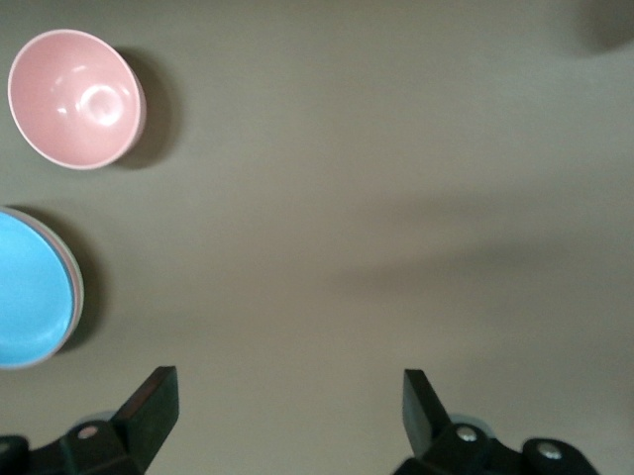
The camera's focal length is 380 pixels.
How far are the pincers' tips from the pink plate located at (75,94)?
431mm
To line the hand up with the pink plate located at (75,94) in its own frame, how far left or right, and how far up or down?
left: 259mm, up: 190mm
